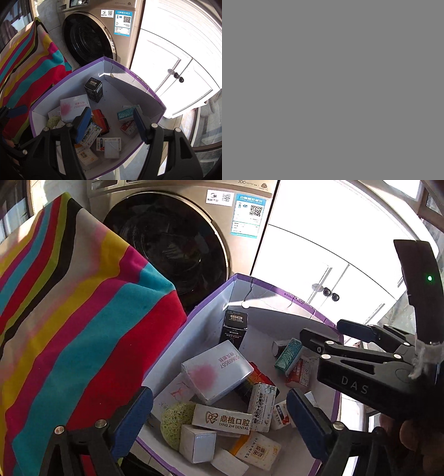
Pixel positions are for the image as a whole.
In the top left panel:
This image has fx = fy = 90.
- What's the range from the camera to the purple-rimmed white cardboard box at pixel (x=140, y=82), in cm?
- About 21.9 cm.
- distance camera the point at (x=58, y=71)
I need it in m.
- About 0.204 m.
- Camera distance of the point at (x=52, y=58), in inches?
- About 8.3 in.
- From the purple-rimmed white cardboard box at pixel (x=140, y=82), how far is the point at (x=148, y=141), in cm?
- About 17.5 cm.
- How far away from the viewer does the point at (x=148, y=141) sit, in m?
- About 0.061 m.
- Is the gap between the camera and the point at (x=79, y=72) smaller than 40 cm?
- Yep.
